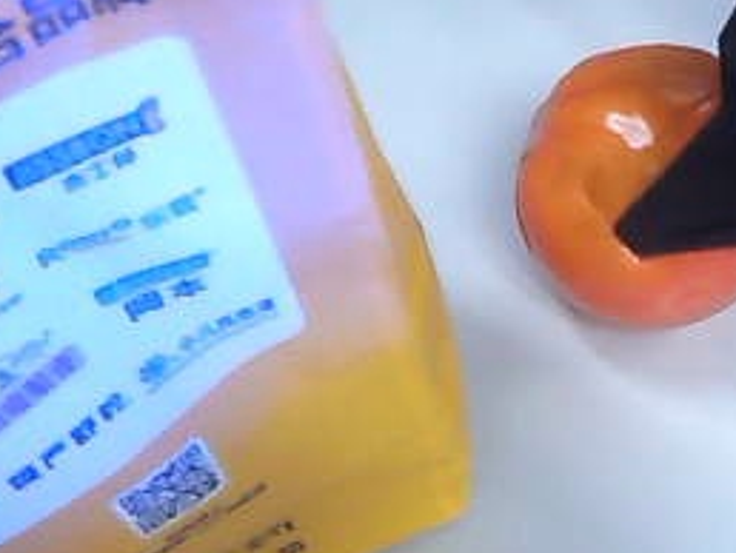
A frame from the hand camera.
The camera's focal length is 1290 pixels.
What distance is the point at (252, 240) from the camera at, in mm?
That's 218 mm.
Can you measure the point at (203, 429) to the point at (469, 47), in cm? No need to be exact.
About 23 cm apart.
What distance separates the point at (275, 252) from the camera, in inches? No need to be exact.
Maybe 9 in.
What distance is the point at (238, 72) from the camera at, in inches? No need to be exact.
That's 7 in.
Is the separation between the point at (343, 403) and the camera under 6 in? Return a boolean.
False
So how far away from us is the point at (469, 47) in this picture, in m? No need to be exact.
Roughly 0.44 m.
